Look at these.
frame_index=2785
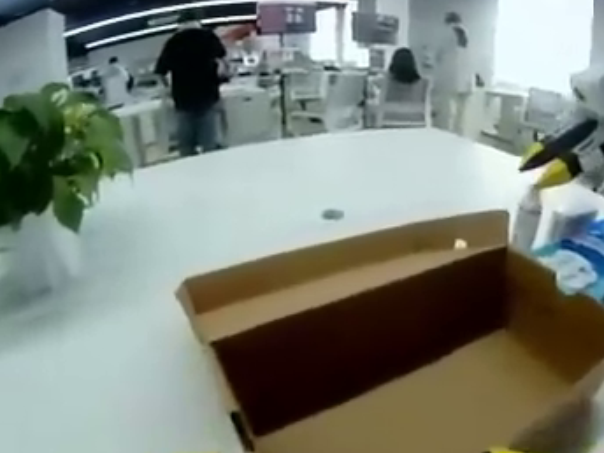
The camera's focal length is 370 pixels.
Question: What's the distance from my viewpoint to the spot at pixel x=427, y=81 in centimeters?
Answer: 324.4 centimeters.

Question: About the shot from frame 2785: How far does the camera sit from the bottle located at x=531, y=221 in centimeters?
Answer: 42.0 centimeters.

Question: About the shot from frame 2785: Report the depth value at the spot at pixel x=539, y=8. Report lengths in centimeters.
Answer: 380.9 centimeters.

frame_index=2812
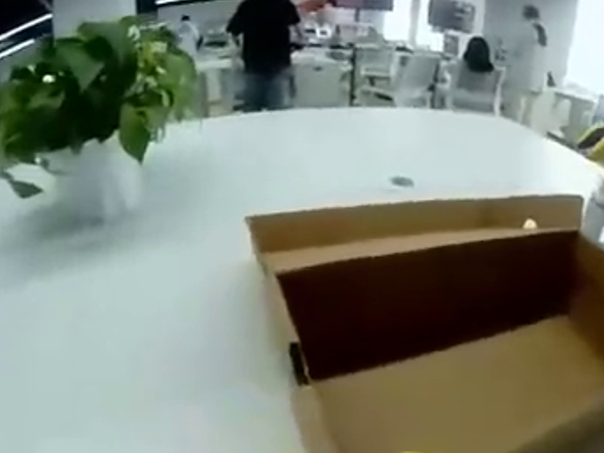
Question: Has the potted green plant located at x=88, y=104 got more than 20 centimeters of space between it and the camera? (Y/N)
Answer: Y.

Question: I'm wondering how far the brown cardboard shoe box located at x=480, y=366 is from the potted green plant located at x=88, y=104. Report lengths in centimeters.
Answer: 51.2 centimeters.

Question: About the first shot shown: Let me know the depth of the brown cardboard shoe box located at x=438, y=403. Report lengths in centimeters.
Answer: 26.5 centimeters.

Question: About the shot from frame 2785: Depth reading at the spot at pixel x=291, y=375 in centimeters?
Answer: 26.4 centimeters.

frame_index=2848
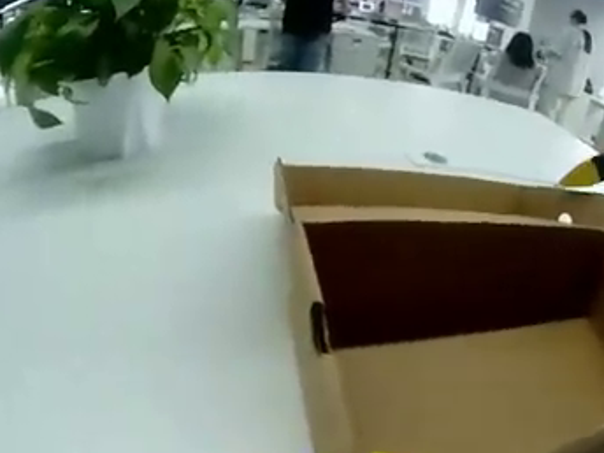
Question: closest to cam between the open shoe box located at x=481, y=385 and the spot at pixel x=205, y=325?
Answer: The open shoe box located at x=481, y=385.

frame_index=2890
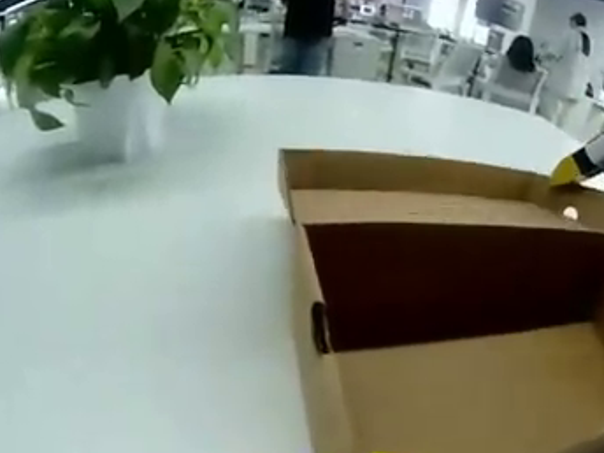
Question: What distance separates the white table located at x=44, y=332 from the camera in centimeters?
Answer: 24.1 centimeters.

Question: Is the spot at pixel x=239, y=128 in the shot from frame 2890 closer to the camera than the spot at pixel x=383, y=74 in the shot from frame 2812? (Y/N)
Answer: Y.

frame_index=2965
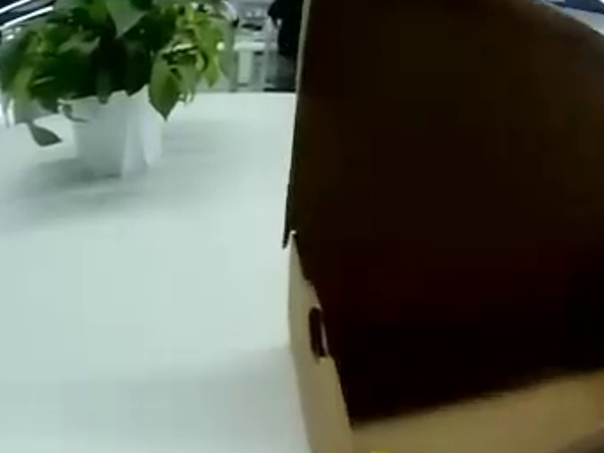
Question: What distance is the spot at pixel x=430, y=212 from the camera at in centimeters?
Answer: 21.6 centimeters.

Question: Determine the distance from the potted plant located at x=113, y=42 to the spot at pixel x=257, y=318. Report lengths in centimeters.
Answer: 36.8 centimeters.

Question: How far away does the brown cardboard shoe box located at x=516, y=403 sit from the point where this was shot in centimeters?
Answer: 20.2 centimeters.

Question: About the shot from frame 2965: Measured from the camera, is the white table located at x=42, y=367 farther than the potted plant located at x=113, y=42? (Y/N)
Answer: N.

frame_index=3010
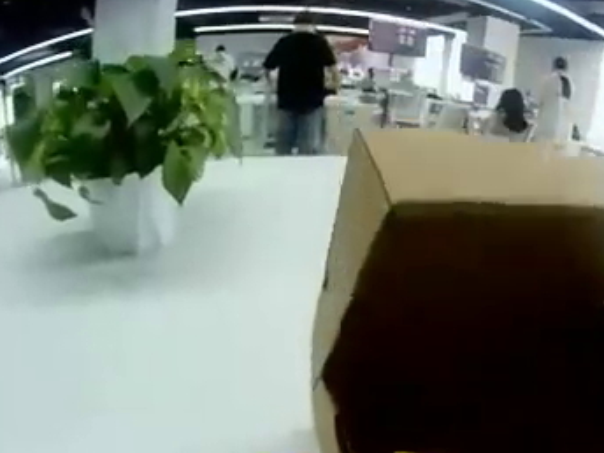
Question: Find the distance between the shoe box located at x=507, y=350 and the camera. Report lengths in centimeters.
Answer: 27.2 centimeters.

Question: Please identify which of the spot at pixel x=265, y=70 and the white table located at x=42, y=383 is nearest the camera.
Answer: The white table located at x=42, y=383.

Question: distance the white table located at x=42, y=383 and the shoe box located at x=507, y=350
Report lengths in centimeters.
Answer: 45.5 centimeters.

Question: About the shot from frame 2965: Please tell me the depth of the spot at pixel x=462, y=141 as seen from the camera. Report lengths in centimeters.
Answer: 20.0 centimeters.

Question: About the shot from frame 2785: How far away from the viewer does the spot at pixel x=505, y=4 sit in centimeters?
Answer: 430.1 centimeters.

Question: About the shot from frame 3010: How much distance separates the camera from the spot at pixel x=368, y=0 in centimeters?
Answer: 550.3 centimeters.

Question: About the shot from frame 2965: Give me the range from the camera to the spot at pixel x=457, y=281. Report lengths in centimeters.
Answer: 24.1 centimeters.

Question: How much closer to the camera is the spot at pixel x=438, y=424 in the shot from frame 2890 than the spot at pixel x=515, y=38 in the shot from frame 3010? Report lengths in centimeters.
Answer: 486.7 centimeters.

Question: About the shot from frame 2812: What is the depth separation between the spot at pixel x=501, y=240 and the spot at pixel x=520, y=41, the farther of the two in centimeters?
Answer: 263.5 centimeters.

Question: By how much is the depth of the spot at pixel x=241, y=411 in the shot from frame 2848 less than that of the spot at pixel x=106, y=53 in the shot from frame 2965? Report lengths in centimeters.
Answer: 16.8 centimeters.

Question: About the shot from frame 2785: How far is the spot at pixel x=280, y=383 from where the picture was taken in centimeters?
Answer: 26.2 centimeters.

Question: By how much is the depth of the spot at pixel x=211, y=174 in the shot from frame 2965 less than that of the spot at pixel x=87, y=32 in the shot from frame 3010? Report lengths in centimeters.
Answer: 394.3 centimeters.

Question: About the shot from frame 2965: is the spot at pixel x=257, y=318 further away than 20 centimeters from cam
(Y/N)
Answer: Y.

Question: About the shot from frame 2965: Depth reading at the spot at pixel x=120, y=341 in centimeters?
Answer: 24.9 centimeters.

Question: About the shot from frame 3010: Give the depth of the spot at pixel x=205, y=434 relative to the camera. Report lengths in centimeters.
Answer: 25.5 centimeters.

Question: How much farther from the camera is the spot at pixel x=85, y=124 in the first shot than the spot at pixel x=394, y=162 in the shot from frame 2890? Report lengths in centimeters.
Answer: 13.5 centimeters.

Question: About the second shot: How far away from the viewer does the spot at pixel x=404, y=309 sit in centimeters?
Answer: 26.7 centimeters.

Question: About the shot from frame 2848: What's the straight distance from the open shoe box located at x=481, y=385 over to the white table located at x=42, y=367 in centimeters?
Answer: 32.2 centimeters.

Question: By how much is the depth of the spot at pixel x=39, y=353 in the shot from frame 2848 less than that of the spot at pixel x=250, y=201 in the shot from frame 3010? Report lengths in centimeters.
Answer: 51.4 centimeters.

